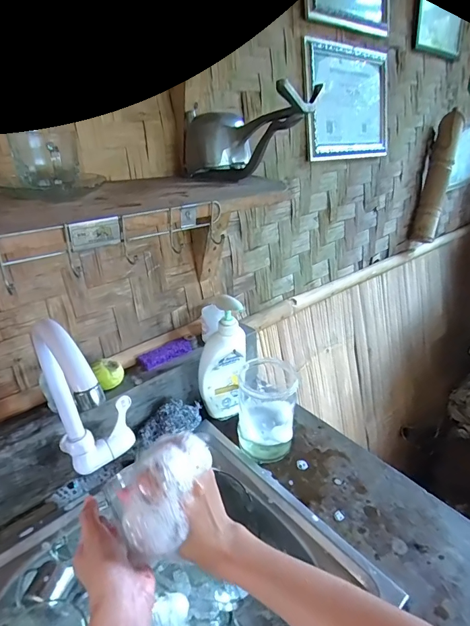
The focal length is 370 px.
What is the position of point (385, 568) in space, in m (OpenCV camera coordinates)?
(0.195, 0.331, 0.485)

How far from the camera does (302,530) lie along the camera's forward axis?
0.53 metres

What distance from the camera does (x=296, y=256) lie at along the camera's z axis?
97.9 centimetres

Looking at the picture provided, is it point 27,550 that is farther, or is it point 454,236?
point 454,236

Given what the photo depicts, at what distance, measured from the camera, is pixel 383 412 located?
1310mm

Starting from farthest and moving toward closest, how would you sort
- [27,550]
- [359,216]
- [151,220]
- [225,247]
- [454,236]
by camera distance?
[454,236]
[359,216]
[225,247]
[27,550]
[151,220]

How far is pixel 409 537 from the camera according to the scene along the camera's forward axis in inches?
20.52

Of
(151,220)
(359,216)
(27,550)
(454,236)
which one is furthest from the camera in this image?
(454,236)

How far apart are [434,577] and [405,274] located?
1.07 metres

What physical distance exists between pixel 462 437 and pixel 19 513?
159.2cm

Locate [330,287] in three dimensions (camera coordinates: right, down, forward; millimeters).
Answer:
(270, -72, 1061)

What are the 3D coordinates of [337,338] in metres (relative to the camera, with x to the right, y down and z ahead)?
(0.307, 0.078, 1.129)

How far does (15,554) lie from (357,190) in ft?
3.65

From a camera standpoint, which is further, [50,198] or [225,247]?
[225,247]

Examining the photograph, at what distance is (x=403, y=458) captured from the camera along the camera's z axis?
4.543 ft

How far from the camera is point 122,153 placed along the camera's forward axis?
0.62 m

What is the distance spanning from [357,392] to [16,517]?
984 mm

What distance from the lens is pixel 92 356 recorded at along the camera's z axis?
664 millimetres

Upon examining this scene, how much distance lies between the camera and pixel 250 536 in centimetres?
36.0

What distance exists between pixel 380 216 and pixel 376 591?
1028 mm

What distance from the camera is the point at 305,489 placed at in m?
0.59

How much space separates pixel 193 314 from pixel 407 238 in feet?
3.08
